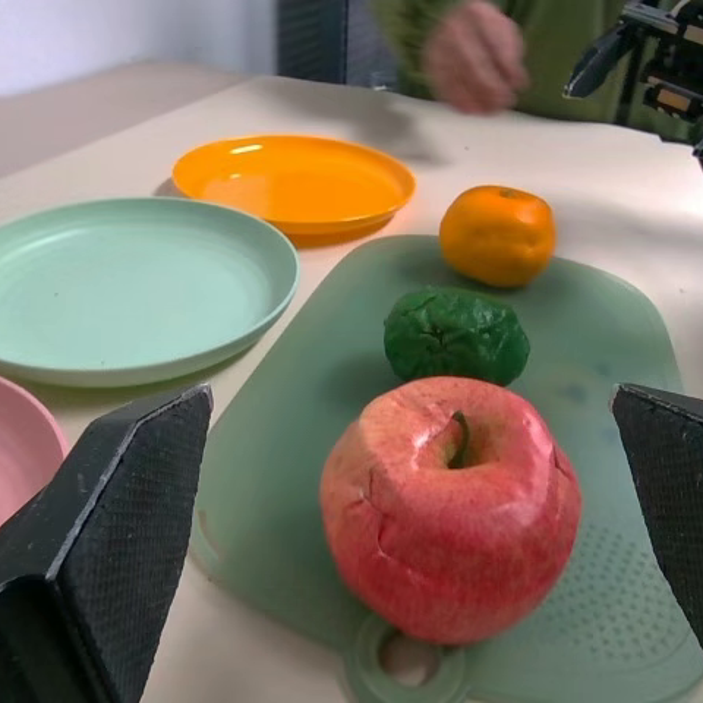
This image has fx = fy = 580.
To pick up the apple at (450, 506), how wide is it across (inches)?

3 in.

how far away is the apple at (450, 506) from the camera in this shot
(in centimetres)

15 cm.

